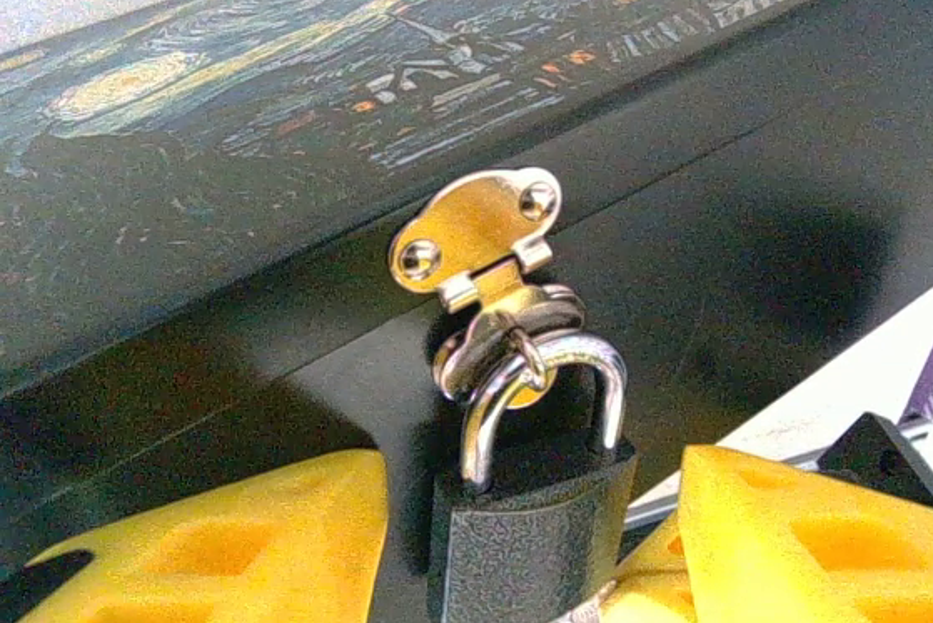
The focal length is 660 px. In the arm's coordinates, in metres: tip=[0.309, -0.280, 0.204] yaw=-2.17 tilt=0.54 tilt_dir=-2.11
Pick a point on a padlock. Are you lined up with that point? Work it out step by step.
Padlock: pixel (534, 531)
Where the gripper would land: (530, 479)
Error right in the image ≈ -0.001 m
Error up in the image ≈ -0.008 m
Image right, in the arm's axes = (cos(yaw), sin(yaw)) = (cos(-2.17), sin(-2.17)) = (-0.564, -0.826)
Image up, in the arm's axes = (-sin(yaw), cos(yaw)) = (0.826, -0.564)
Move = error right · image right + error up · image up = -0.001 · (-0.564, -0.826) + (-0.008) · (0.826, -0.564) = (-0.006, 0.005) m
New position = tip + move = (0.309, -0.280) + (-0.006, 0.005) = (0.303, -0.275) m
Length of the move = √((-0.006)² + 0.005²) = 0.008 m
Lined up (within 0.02 m)? 0.008 < 0.02, so yes
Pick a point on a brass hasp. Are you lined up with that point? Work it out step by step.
Brass hasp: pixel (476, 231)
Where the gripper would land: (530, 479)
Error right in the image ≈ -0.004 m
Error up in the image ≈ 0.038 m
Image right, in the arm's axes = (cos(yaw), sin(yaw)) = (cos(-2.17), sin(-2.17)) = (-0.564, -0.826)
Image up, in the arm's axes = (-sin(yaw), cos(yaw)) = (0.826, -0.564)
Move = error right · image right + error up · image up = -0.004 · (-0.564, -0.826) + 0.038 · (0.826, -0.564) = (0.034, -0.018) m
New position = tip + move = (0.309, -0.280) + (0.034, -0.018) = (0.343, -0.298) m
Length of the move = √(0.034² + (-0.018)²) = 0.038 m
Lined up (within 0.02 m)? 0.038 ≥ 0.02, so no
